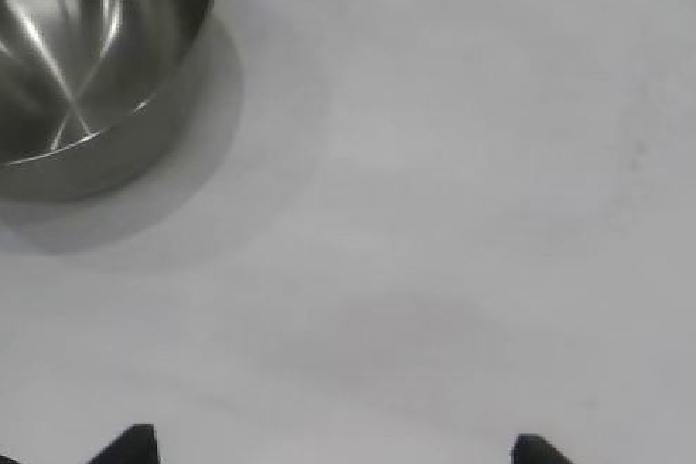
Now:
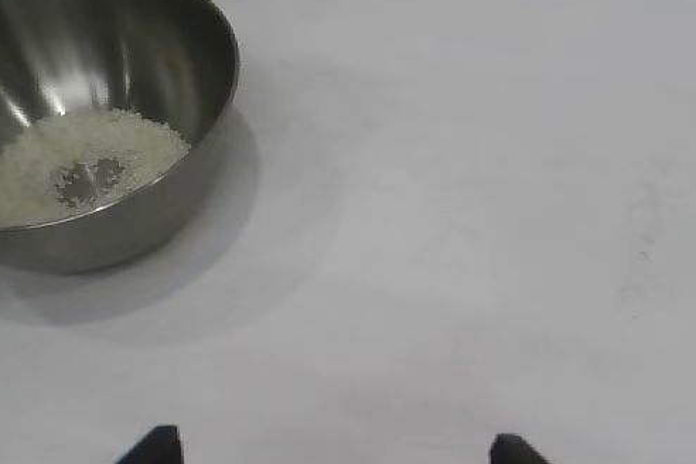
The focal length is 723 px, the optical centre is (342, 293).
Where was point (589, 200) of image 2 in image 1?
[581, 103]
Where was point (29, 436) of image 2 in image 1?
[35, 366]
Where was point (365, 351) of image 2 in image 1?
[359, 270]
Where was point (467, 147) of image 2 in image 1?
[457, 51]
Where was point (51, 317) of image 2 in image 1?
[44, 247]
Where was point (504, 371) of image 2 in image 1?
[496, 285]
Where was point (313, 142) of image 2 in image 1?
[297, 50]
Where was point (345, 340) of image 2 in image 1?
[339, 260]
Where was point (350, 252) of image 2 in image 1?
[340, 169]
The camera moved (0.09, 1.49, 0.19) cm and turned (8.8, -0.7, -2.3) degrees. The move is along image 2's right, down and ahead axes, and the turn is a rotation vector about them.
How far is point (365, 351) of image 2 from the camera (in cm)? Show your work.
Match in image 1: (359, 270)
Lens distortion: small
Corrected for the turn = (359, 270) rotated by (-8.8, 0.7, 2.3) degrees = (367, 382)
Parallax in y = 382 − 351 = 31 px
Pixels from centre = 382 − 293 = 89 px
Depth = (focal length × move down − pixels from centre × move ahead) / parallax = (723 × 1.49 − 89 × 0.19) / 31 = (1077.27 − 16.91) / 31 = 1060.36 / 31 = 34.2 cm
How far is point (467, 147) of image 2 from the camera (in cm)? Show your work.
Match in image 1: (457, 51)
Lens distortion: small
Corrected for the turn = (457, 51) rotated by (-8.8, 0.7, 2.3) degrees = (469, 174)
Parallax in y = 174 − 147 = 27 px
Pixels from centre = 174 − 293 = -119 px
Depth = (focal length × move down − pixels from centre × move ahead) / parallax = (723 × 1.49 − (-119) × 0.19) / 27 = (1077.27 − (-22.61)) / 27 = 1099.88 / 27 = 40.7 cm
